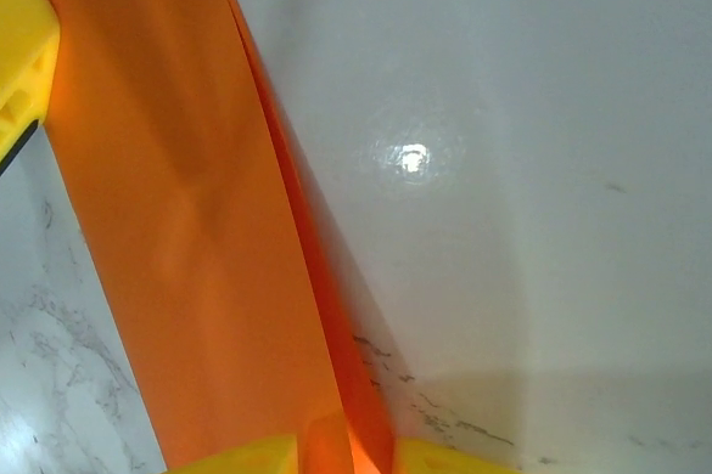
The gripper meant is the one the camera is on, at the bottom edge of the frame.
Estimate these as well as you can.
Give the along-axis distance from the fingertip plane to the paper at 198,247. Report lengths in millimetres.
Approximately 36 mm.
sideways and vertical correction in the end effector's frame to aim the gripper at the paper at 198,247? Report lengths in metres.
0.035 m left, 0.030 m up.
